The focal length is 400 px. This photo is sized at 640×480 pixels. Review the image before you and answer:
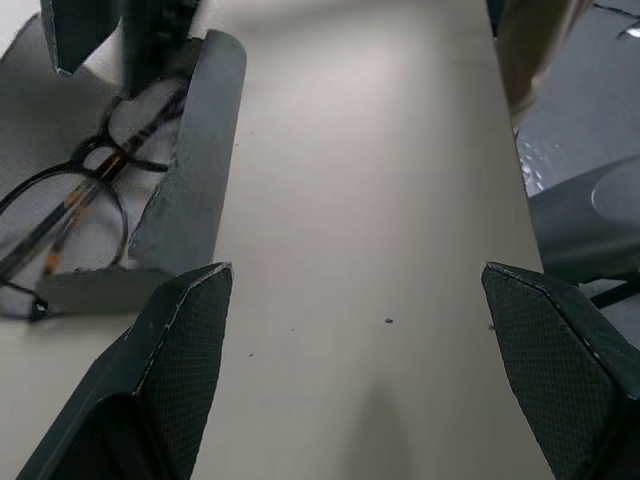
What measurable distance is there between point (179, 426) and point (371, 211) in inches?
4.86

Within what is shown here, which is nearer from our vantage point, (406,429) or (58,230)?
(406,429)

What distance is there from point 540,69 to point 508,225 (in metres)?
0.848

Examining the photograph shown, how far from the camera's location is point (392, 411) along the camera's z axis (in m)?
0.125

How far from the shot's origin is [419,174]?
182 mm

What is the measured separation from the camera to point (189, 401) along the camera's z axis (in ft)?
0.231

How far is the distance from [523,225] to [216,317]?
13.1 cm

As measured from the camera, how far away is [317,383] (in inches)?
5.17

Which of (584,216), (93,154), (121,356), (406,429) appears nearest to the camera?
(121,356)

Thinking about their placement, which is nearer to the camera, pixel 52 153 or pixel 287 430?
pixel 287 430

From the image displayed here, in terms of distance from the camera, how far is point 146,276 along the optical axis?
137 mm

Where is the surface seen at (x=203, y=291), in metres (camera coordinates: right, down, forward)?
(-0.024, 0.011, 0.083)

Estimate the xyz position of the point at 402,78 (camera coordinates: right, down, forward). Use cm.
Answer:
(4.7, -9.2, 22.3)

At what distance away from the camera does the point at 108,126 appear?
0.214 meters

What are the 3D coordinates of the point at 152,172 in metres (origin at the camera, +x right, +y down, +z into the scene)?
(-0.083, -0.034, 0.195)

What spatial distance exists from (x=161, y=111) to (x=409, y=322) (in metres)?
0.173

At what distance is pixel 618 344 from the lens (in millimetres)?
61

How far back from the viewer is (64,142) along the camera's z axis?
8.25 inches

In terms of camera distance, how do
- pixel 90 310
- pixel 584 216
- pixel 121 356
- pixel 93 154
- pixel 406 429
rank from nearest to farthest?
1. pixel 121 356
2. pixel 406 429
3. pixel 90 310
4. pixel 93 154
5. pixel 584 216

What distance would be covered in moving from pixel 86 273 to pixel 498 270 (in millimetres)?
134

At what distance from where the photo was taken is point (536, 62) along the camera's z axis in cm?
81.3

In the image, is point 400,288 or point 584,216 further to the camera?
point 584,216

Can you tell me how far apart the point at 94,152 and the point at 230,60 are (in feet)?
0.282
